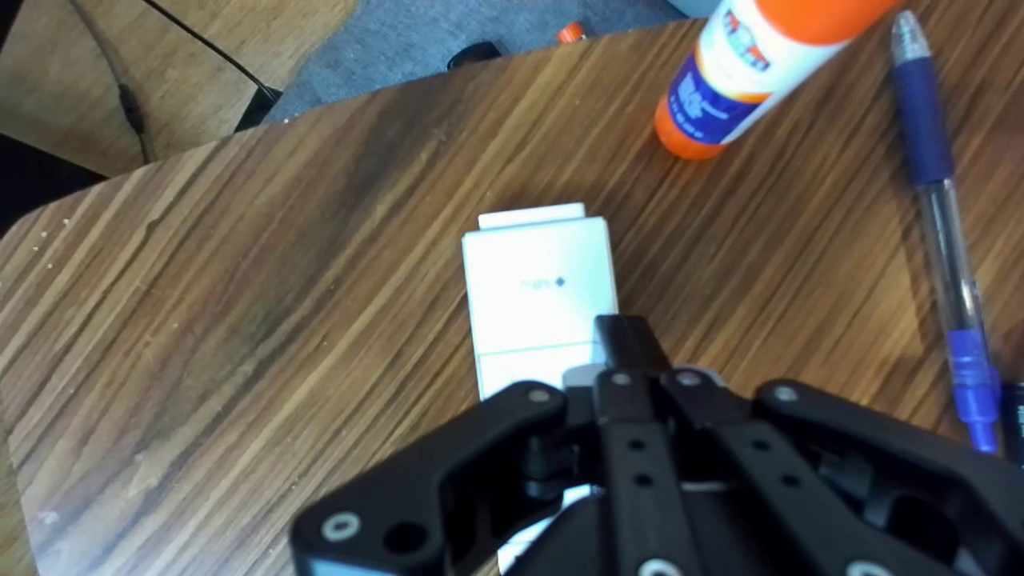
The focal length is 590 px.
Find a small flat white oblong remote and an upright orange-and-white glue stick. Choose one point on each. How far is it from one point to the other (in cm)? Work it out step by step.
Small flat white oblong remote: at (540, 289), depth ≈ 18.1 cm
Upright orange-and-white glue stick: at (748, 76), depth ≈ 13.3 cm
Offset in the image plane ≈ 6.6 cm
Depth offset = 18.1 - 13.3 = 4.8 cm
Distance = √(offset in the image plane² + depth offset²) = √(6.6² + 4.8²) = 8.2 cm
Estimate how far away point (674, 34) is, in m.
0.197
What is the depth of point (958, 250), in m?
0.184
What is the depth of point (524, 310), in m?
0.181
